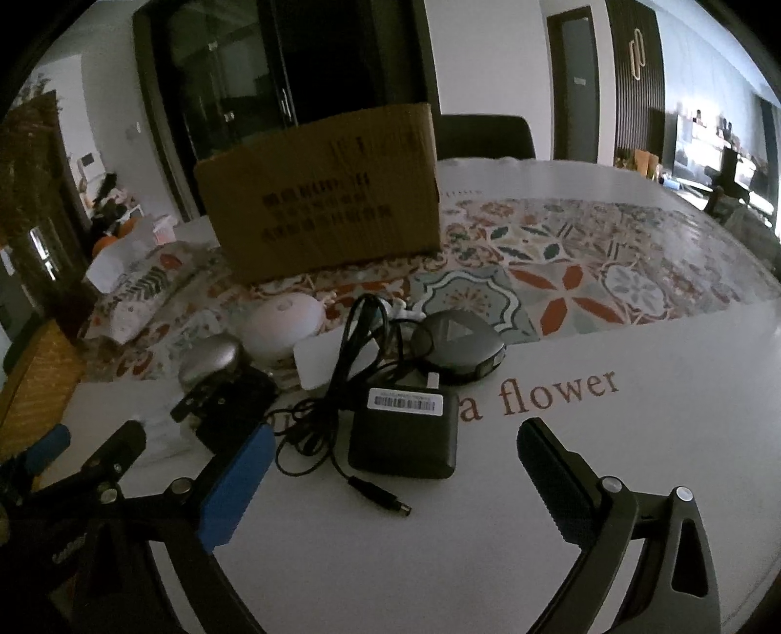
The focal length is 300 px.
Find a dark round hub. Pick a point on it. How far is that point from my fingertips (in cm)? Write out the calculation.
Where the fingertips would meet: at (397, 418), depth: about 12.9 cm
Dark round hub: at (457, 344), depth: about 17.5 cm
Ahead = object depth - fingertip depth = 17.5 - 12.9 = 4.6 cm
Right of the fingertips: about 3.5 cm
Down from the fingertips: about -3.1 cm
Distance = sqrt(ahead^2 + right^2 + down^2) = sqrt(4.6^2 + 3.5^2 + (-3.1)^2) = 6.6 cm
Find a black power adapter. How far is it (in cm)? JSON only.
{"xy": [405, 437], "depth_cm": 13.5}
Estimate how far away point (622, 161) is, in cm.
168.8
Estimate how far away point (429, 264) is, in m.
0.285
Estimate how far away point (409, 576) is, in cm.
10.8
